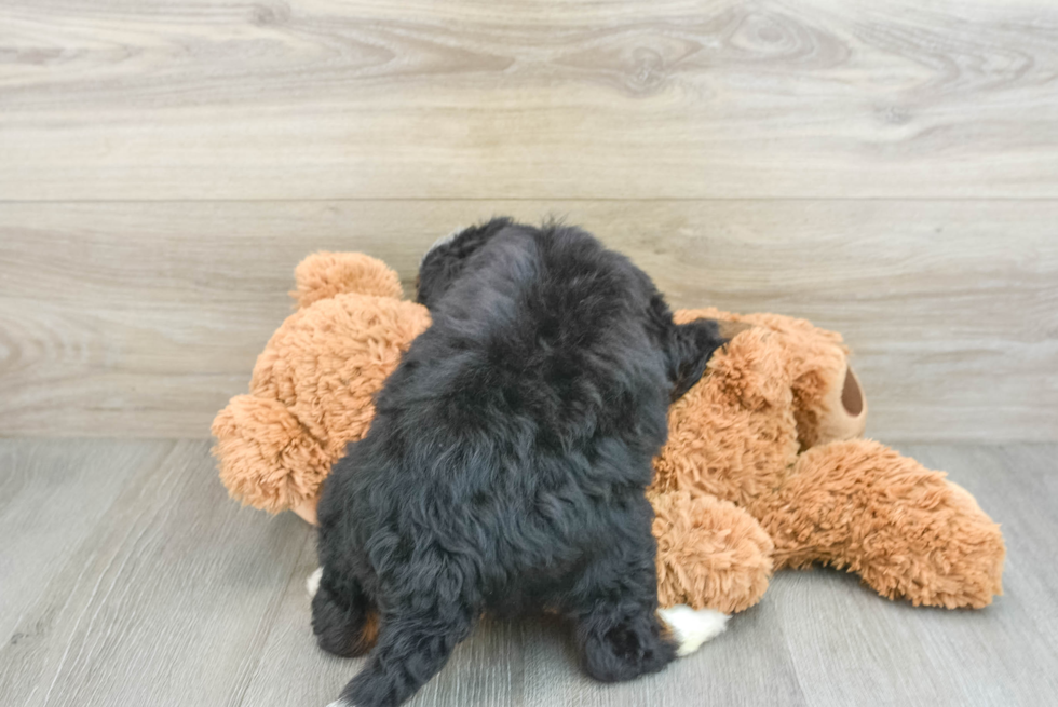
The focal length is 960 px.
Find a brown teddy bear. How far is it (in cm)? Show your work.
Pixel: (709, 468)
Endpoints: (256, 366), (1001, 539)
Size in the image = √((1001 - 256)² + (539 - 366)²) = 765 px
True size ≈ 43.0 cm
Distance = focal length · true size / size in the image = 960 · 43.0 / 765 = 54.0 cm
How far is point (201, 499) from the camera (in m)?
0.65
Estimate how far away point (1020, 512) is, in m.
0.62
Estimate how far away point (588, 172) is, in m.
0.62
